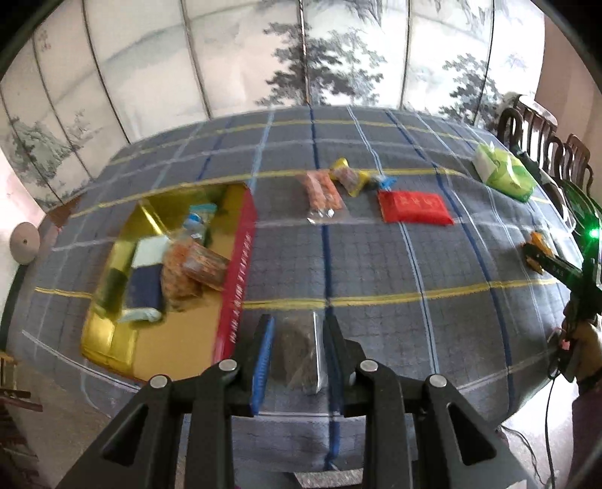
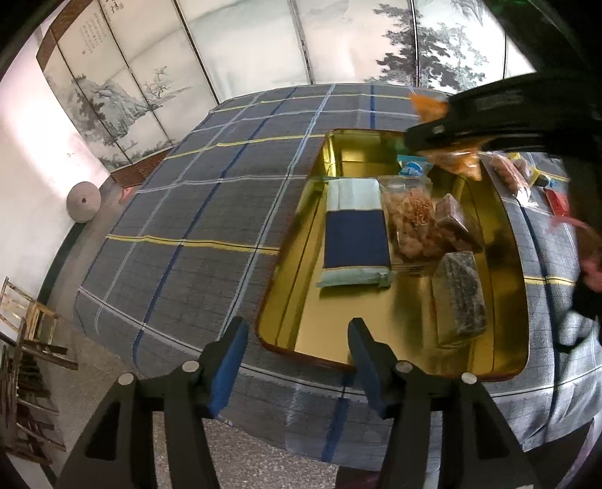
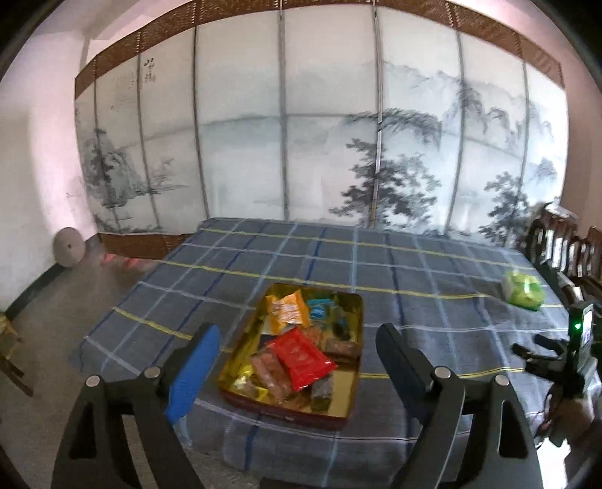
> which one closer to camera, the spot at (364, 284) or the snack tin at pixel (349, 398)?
snack tin at pixel (349, 398)
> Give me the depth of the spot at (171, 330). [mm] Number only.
391
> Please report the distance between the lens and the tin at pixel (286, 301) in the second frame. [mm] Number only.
183
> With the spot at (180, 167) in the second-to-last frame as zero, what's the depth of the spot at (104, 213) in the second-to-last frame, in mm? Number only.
1391
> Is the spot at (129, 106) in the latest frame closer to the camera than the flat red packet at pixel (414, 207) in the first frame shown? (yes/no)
No
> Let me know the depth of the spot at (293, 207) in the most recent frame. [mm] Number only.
1298
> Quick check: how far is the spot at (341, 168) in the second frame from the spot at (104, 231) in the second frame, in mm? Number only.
2238
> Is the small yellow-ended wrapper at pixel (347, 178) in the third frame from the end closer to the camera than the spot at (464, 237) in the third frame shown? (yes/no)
Yes
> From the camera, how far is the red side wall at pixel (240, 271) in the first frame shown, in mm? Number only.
227
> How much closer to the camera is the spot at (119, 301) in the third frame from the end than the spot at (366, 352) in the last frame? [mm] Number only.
116
